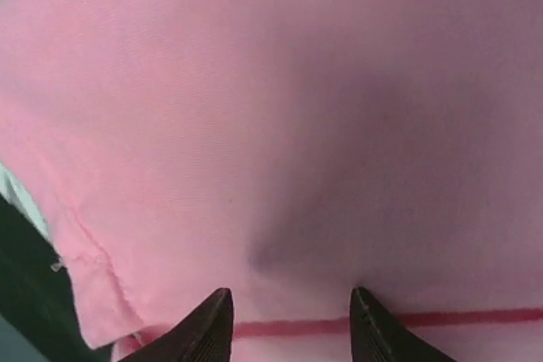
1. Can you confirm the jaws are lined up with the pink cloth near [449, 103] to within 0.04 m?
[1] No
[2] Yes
[1] No
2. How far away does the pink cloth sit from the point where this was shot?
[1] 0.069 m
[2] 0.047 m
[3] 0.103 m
[3] 0.103 m
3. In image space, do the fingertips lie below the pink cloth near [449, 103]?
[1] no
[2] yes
[2] yes
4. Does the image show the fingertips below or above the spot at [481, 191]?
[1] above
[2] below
[2] below
